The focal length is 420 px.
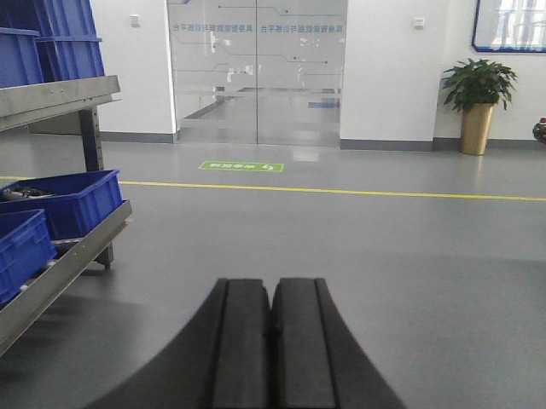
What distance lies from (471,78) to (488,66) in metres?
0.179

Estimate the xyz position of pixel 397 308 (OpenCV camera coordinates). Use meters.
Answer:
(0.532, 0.489, 1.701)

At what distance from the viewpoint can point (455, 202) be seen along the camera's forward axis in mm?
2859

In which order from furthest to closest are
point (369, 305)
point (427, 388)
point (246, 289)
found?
point (369, 305) > point (427, 388) > point (246, 289)

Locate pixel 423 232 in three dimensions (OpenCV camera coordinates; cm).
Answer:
(89.2, 26.2, 239.1)

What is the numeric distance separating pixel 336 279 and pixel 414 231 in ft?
2.423

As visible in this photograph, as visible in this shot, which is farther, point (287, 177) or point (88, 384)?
point (287, 177)

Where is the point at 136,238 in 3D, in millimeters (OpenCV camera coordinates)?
(-693, 285, 2299)

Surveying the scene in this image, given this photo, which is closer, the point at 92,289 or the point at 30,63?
the point at 30,63

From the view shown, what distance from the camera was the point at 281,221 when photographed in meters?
2.533

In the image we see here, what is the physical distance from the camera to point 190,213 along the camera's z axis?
2652mm

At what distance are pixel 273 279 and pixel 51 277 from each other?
914mm

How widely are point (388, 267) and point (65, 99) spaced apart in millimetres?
1541

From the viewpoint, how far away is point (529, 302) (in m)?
1.747

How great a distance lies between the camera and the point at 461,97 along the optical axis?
410.6cm

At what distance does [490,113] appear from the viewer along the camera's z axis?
13.512 ft

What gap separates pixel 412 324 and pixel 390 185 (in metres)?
1.744

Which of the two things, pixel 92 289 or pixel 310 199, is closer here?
pixel 92 289

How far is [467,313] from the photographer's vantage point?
5.481ft

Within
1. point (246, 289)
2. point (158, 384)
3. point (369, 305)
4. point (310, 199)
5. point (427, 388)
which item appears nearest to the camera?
point (158, 384)

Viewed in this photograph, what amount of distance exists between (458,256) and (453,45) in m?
2.841

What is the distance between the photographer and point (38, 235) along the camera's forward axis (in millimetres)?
1384

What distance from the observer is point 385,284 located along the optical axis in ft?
6.125
